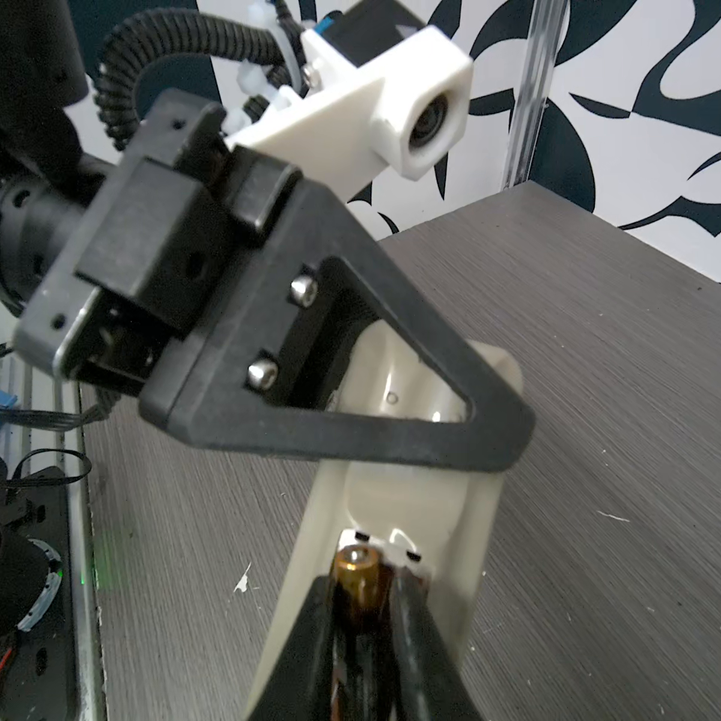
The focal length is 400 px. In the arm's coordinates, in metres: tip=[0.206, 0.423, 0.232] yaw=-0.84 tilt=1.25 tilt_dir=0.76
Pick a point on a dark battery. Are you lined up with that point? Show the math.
Dark battery: at (357, 571)
Where the gripper would land if lowered straight down: (360, 595)
Gap right in the picture ≈ -0.001 m
Gap up in the picture ≈ 0.002 m
Picture right, in the arm's axes = (cos(yaw), sin(yaw)) = (cos(-0.84), sin(-0.84)) = (0.667, -0.745)
Picture up, in the arm's axes = (-sin(yaw), cos(yaw)) = (0.745, 0.667)
Move = gap right × picture right + gap up × picture up = -0.001 × (0.667, -0.745) + 0.002 × (0.745, 0.667) = (0.001, 0.002) m
Goal = tip + move = (0.206, 0.423) + (0.001, 0.002) = (0.207, 0.425) m
Length of the move = √(0.001² + 0.002²) = 0.002 m
Lined up (within 0.02 m)? 0.002 < 0.02, so yes
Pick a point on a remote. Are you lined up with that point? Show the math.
Remote: at (474, 518)
Where the gripper would land if lowered straight down: (360, 595)
Gap right in the picture ≈ 0.028 m
Gap up in the picture ≈ 0.014 m
Picture right, in the arm's axes = (cos(yaw), sin(yaw)) = (cos(-0.84), sin(-0.84)) = (0.667, -0.745)
Picture up, in the arm's axes = (-sin(yaw), cos(yaw)) = (0.745, 0.667)
Move = gap right × picture right + gap up × picture up = 0.028 × (0.667, -0.745) + 0.014 × (0.745, 0.667) = (0.029, -0.012) m
Goal = tip + move = (0.206, 0.423) + (0.029, -0.012) = (0.235, 0.411) m
Length of the move = √(0.029² + (-0.012)²) = 0.031 m
Lined up (within 0.02 m)? 0.031 ≥ 0.02, so no
